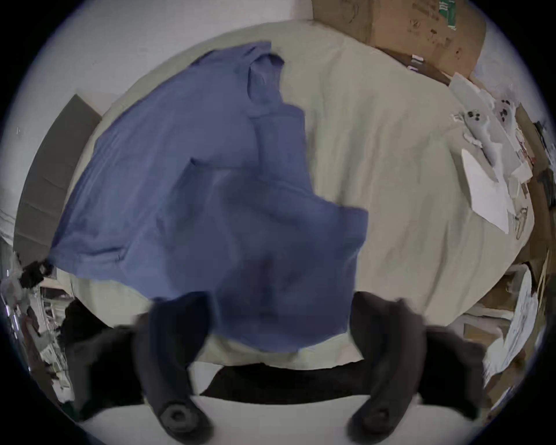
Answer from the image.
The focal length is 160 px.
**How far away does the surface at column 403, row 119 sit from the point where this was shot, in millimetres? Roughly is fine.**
around 133 millimetres

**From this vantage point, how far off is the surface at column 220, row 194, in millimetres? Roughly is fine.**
around 172 millimetres

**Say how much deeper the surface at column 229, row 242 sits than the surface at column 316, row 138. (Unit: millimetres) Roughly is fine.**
around 26 millimetres

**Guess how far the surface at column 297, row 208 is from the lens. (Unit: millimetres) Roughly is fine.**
around 164 millimetres

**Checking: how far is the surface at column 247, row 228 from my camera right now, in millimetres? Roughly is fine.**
around 165 millimetres

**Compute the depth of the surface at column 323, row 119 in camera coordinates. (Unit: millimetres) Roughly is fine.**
around 143 millimetres

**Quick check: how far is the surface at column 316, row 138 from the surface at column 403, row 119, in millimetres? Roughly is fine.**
around 125 millimetres

